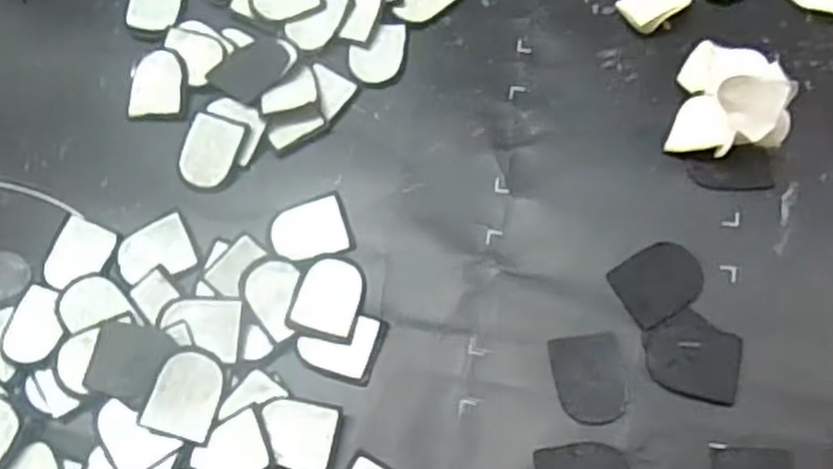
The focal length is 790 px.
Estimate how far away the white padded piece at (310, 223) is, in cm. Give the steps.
Edges: (270, 242), (345, 219)
Physical size ~ 3.2 cm
Size in pixels = sqrt((345 - 270)**2 + (242 - 219)**2) = 78 px
Depth = focal length * physical size / size in pixels = 790 * 3.2 / 78 = 32.4 cm
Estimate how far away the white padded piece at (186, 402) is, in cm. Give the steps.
Edges: (201, 353), (170, 435)
Physical size ~ 3.3 cm
Size in pixels = sqrt((201 - 170)**2 + (435 - 353)**2) = 88 px
Depth = focal length * physical size / size in pixels = 790 * 3.3 / 88 = 29.6 cm
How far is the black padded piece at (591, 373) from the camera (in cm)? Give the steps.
Edges: (587, 334), (586, 424)
Physical size ~ 3.5 cm
Size in pixels = sqrt((587 - 586)**2 + (424 - 334)**2) = 90 px
Depth = focal length * physical size / size in pixels = 790 * 3.5 / 90 = 30.7 cm
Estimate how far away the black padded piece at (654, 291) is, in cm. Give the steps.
Edges: (625, 309), (698, 260)
Physical size ~ 3.5 cm
Size in pixels = sqrt((698 - 625)**2 + (309 - 260)**2) = 88 px
Depth = focal length * physical size / size in pixels = 790 * 3.5 / 88 = 31.4 cm
